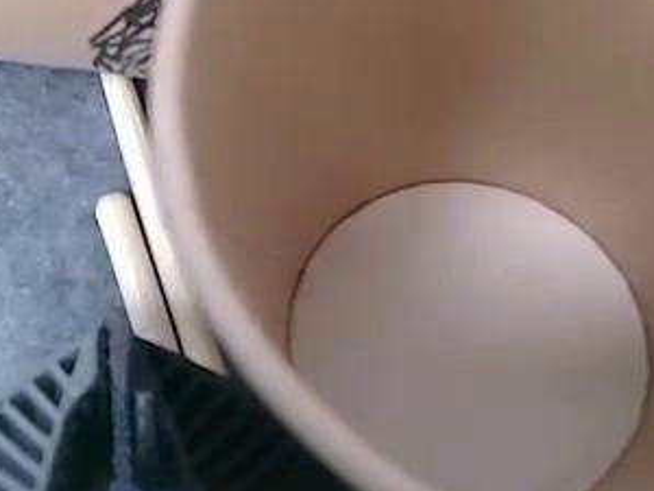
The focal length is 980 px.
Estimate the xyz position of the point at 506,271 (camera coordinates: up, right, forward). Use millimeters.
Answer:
(-4, 27, 154)

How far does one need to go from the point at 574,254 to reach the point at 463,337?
0.075 feet

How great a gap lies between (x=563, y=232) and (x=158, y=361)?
0.069 m

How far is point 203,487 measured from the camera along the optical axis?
95 mm

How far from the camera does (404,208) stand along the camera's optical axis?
15.2 cm

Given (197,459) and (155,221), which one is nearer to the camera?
(197,459)

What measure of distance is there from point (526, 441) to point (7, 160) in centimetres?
8.8

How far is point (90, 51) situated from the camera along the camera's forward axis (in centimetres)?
12.7

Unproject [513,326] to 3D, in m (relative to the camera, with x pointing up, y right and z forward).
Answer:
(-0.012, 0.027, 0.152)

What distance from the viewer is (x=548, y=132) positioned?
0.141 meters

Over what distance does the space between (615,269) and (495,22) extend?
0.051 meters

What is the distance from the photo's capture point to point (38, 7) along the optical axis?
11.4cm

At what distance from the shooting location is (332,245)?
147 millimetres

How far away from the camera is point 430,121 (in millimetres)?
140

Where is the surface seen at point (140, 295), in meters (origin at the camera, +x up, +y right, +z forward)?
(-0.008, -0.029, 0.150)

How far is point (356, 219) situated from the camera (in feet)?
0.486

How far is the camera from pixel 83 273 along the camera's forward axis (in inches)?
5.94

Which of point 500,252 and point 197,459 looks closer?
point 197,459

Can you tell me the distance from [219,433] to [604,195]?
0.071 m

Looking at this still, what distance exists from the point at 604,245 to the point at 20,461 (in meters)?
0.094
